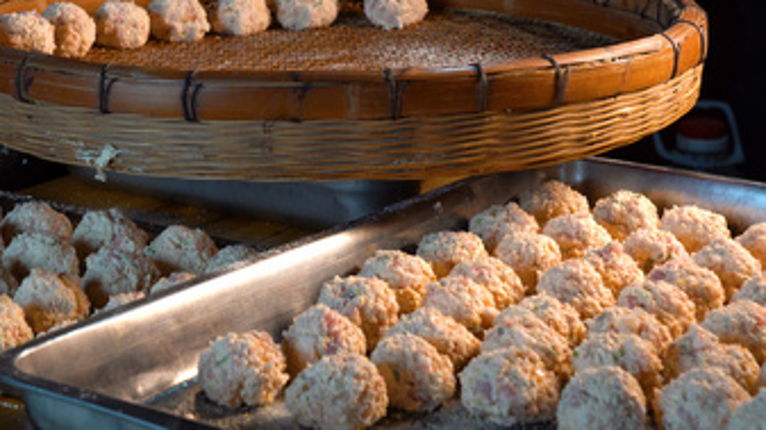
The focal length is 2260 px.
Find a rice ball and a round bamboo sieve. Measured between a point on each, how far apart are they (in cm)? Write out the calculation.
Rice ball: pixel (242, 369), depth ≈ 142.2 cm
Round bamboo sieve: pixel (321, 73), depth ≈ 151.2 cm
Difference across the image ≈ 19.5 cm
Depth difference = 151.2 − 142.2 = 9.0 cm
Distance = √(difference across the image² + depth difference²) = √(19.5² + 9.0²) = 21.5 cm
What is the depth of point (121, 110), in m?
1.537
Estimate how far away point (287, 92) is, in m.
1.505
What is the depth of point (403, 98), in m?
1.512
